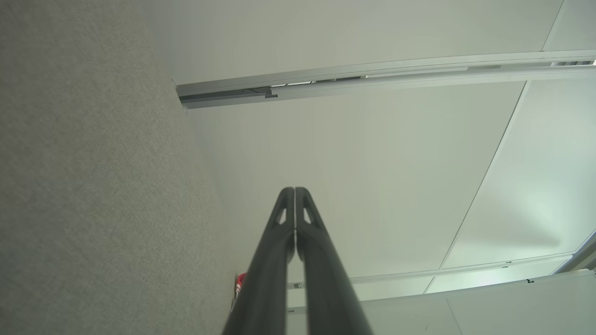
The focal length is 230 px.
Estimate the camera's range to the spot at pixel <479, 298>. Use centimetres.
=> 123.5 cm
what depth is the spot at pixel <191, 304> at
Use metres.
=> 0.292 m
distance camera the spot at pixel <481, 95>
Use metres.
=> 0.667 m
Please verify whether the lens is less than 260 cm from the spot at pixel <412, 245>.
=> yep
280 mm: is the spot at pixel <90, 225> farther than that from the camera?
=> nope
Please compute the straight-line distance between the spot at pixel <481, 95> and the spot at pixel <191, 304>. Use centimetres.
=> 88.3 cm
